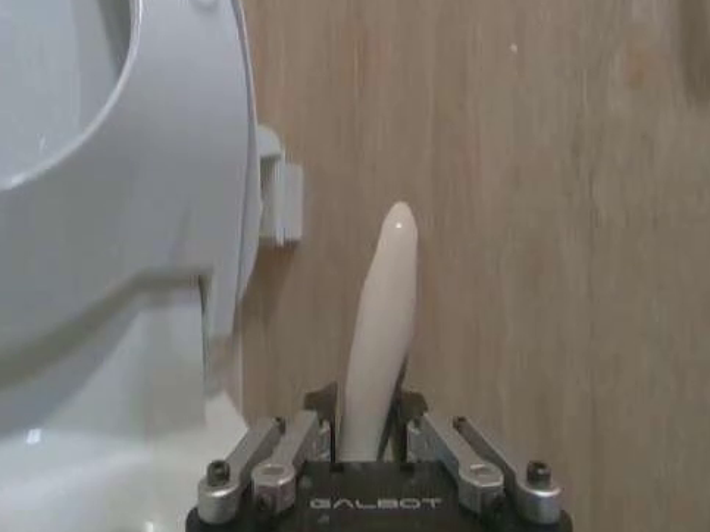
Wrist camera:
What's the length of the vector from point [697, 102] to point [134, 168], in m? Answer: ~0.462m
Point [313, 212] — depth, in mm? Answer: ~681mm
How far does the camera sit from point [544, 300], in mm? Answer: ~495mm
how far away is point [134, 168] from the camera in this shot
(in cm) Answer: ~29.9cm
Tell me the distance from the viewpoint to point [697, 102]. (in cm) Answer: ~42.1cm
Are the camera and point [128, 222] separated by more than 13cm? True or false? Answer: true
